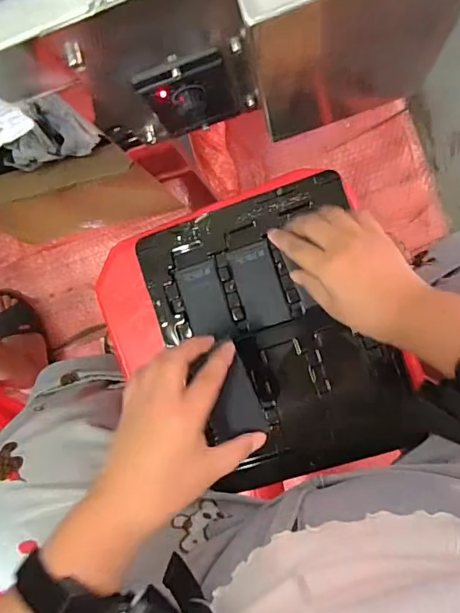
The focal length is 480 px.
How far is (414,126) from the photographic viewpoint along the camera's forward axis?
95.6cm

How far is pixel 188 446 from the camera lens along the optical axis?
32.9 cm

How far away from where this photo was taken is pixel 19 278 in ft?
3.485

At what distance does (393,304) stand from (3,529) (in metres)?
0.387

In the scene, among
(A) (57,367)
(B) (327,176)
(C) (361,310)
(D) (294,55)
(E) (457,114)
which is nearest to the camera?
(C) (361,310)

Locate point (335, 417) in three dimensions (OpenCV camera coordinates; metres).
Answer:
(0.106, 0.111, 0.476)

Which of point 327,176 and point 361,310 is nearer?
point 361,310

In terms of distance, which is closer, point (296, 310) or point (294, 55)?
point (294, 55)

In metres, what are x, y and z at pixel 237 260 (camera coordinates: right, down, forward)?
(0.008, -0.047, 0.484)

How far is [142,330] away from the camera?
52.6 centimetres

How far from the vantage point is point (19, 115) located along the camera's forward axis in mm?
306

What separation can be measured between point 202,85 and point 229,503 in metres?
0.370

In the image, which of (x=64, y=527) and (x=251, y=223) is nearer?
(x=64, y=527)

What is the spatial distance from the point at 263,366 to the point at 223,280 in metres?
0.096

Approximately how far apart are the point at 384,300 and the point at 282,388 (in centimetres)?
16.2

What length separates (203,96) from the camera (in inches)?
13.26

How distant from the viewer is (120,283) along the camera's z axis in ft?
1.707

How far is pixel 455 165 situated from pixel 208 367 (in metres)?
0.827

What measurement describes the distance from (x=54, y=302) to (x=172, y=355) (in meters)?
0.769

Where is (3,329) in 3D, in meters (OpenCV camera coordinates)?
(-0.523, 0.052, 1.101)

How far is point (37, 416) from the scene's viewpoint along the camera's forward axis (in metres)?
0.511

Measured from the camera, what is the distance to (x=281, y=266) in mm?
477

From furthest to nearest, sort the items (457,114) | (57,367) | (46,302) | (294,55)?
1. (46,302)
2. (457,114)
3. (57,367)
4. (294,55)
